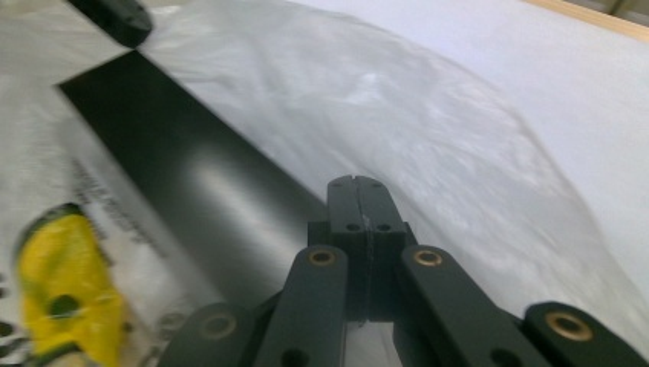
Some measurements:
So how far is point (x=204, y=121) from the box located at (x=192, y=184)?
=> It's about 4.5 cm.
So how far is point (x=83, y=250) from point (x=452, y=69)?
=> It's about 26.5 cm.
So how far is point (x=381, y=132) from point (x=492, y=25)?
=> It's about 16.8 cm.
So how far is point (x=420, y=213) from point (x=282, y=57)?
=> It's about 18.1 cm.
Is point (x=452, y=69) more remote from the camera than the box located at (x=192, y=184)? True or false?
=> true
Distance of point (x=83, y=250) from the lens?
=> About 15.2 cm from the camera.
